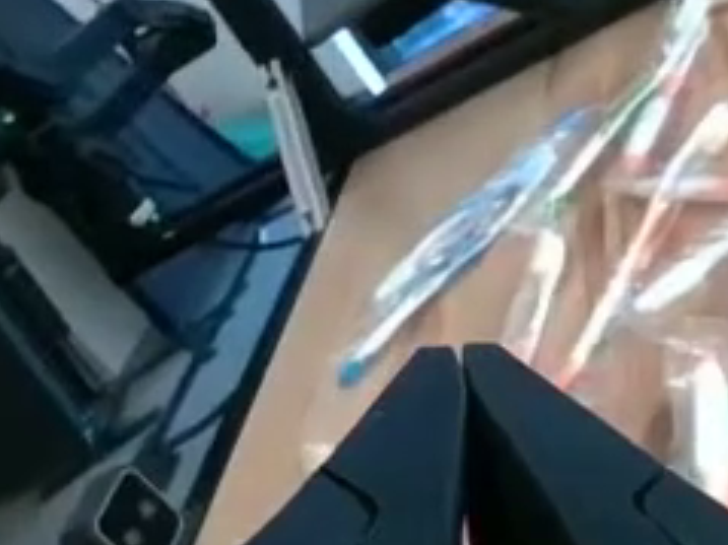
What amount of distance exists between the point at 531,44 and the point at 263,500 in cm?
42.8

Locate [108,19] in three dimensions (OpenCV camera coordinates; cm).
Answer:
(-26.6, -26.4, 101.5)

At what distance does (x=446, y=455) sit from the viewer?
77 millimetres

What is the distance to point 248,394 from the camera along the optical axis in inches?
23.64

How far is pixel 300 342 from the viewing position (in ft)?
2.014

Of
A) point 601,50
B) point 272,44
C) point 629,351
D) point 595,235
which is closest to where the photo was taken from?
point 629,351

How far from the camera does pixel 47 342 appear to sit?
9.487 feet

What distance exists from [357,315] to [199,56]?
586 mm

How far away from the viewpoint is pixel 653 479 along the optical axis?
7.3 cm

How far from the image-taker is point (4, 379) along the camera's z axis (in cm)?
281.2

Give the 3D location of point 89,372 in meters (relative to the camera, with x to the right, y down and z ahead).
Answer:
(-0.821, 0.298, 2.995)

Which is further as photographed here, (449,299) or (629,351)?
(449,299)

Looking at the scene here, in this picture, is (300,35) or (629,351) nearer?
(629,351)

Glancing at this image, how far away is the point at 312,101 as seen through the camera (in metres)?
0.810

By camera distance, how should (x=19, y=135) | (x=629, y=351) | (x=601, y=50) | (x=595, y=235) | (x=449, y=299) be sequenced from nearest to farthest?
(x=629, y=351) < (x=595, y=235) < (x=449, y=299) < (x=601, y=50) < (x=19, y=135)

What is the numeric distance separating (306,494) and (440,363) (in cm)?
3.1

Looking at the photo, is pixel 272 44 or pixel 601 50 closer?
pixel 601 50

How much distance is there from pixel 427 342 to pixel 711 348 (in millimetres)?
173

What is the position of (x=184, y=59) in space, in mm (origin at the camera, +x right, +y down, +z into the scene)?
(-198, -235, 1076)

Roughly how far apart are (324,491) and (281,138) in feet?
2.386

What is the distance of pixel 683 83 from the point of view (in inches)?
22.72

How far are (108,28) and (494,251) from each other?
619 millimetres

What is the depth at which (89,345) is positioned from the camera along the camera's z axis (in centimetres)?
303.9
